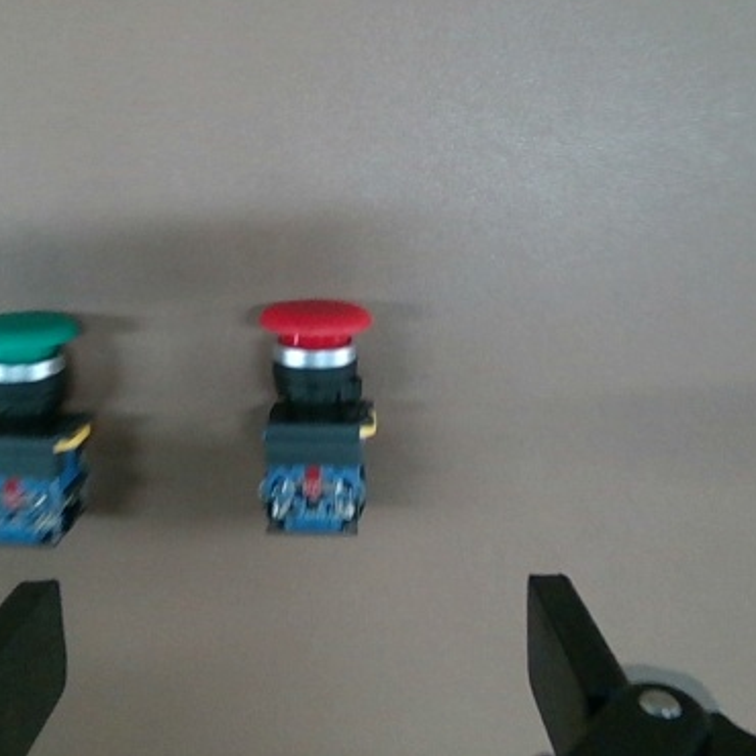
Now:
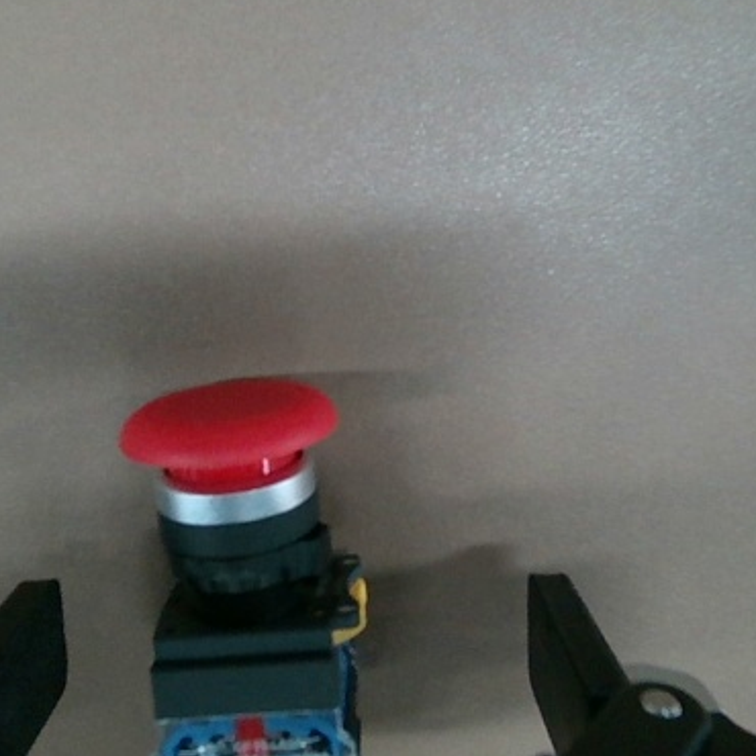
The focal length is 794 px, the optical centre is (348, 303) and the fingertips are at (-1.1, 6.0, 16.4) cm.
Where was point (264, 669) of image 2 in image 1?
[323, 442]
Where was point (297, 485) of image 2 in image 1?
[346, 354]
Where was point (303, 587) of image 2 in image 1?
[346, 406]
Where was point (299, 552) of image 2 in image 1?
[346, 387]
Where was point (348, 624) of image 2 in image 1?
[367, 427]
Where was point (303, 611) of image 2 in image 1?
[344, 417]
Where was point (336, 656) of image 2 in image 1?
[360, 441]
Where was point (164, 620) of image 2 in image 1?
[269, 416]
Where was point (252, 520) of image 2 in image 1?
[321, 367]
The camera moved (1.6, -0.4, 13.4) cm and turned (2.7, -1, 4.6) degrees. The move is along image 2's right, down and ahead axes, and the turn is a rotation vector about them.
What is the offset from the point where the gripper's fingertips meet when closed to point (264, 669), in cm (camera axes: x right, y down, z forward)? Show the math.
In image 1: (323, 442)
Lens distortion: small
Without the rotation = (323, 442) rotated by (-2.7, 1, -4.6) degrees = (350, 482)
Shift in y = 482 − 669 = -187 px
Pixels from centre = 482 − 303 = 179 px
Depth = (focal length × move down − pixels from centre × move ahead) ÷ shift = (794 × (-0.4) − 179 × 13.4) ÷ (-187) = (-317.6 − 2398.6) ÷ (-187) = -2716.2 ÷ (-187) = 14.5 cm
Right of the camera = (x − centre x) × depth ÷ focal length = (264 − 348) × 14.5 ÷ 794 = -1.5 cm
Down from the camera = (y − centre y) × depth ÷ focal length = (669 − 303) × 14.5 ÷ 794 = 6.7 cm
From the fingertips = (right, down, depth) − fingertips = (-1.5, 6.7, 14.5) − (-1.1, 6.0, 16.4) = (-0.4, 0.7, -1.9) cm
Between the fingers? yes
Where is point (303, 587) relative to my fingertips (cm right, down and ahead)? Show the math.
In image 1: (346, 406)
Lens distortion: small
Without the rotation = (346, 406) rotated by (-2.7, 1, -4.6) degrees = (370, 444)
Shift in y = 444 − 587 = -143 px
Pixels from centre = 444 − 303 = 141 px
Depth = (focal length × move down − pixels from centre × move ahead) ÷ shift = (794 × (-0.4) − 141 × 13.4) ÷ (-143) = (-317.6 − 1889.4) ÷ (-143) = -2207 ÷ (-143) = 15.4 cm
Right of the camera = (x − centre x) × depth ÷ focal length = (303 − 348) × 15.4 ÷ 794 = -0.9 cm
Down from the camera = (y − centre y) × depth ÷ focal length = (587 − 303) × 15.4 ÷ 794 = 5.5 cm
From the fingertips = (right, down, depth) − fingertips = (-0.9, 5.5, 15.4) − (-1.1, 6.0, 16.4) = (0.2, -0.5, -1.0) cm
Between the fingers? yes
